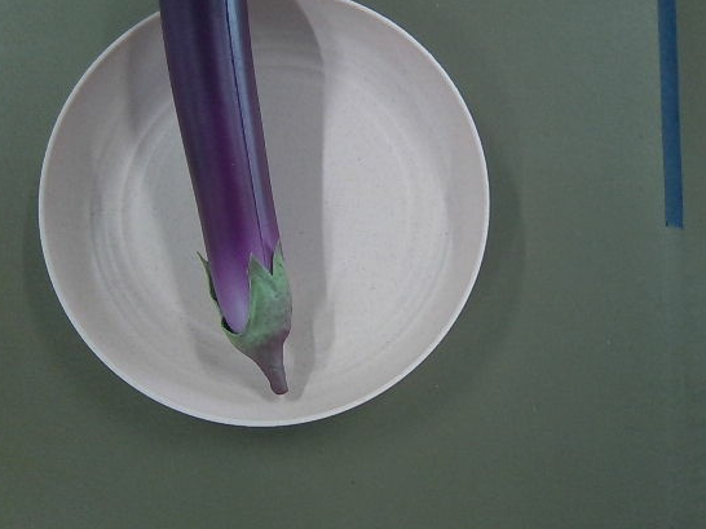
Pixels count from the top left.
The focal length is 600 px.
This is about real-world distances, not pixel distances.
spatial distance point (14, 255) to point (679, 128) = 37.7 centimeters
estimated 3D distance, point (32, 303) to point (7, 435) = 7.1 centimeters
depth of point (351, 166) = 33.5 centimeters
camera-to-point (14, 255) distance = 33.4 centimeters
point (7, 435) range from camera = 32.1 centimeters
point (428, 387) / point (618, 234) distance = 13.6 centimeters
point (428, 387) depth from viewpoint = 32.2 centimeters
